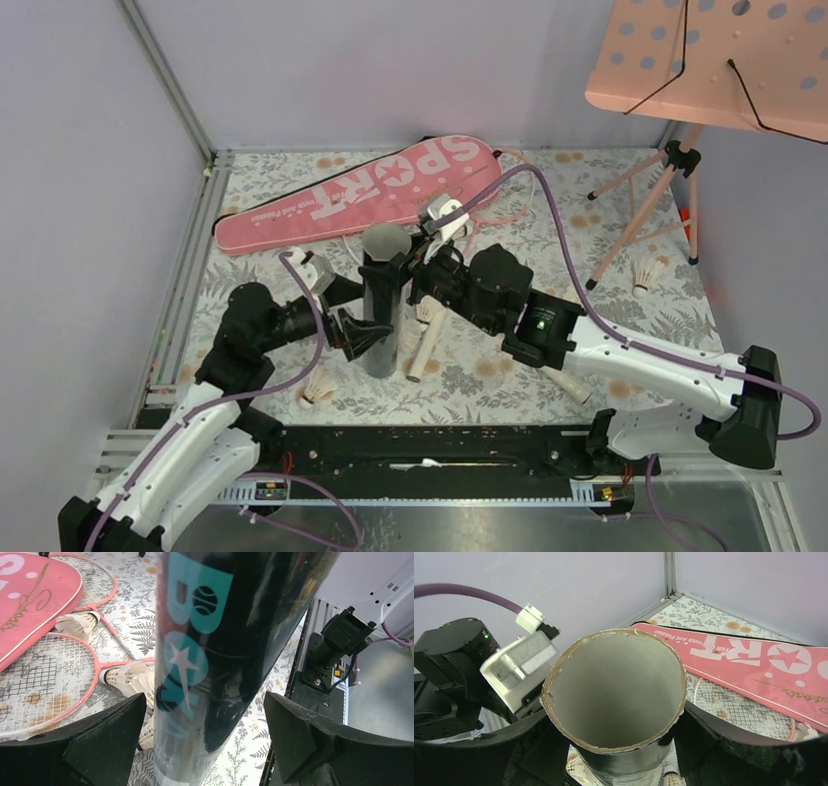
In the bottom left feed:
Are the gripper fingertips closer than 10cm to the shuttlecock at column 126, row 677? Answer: no
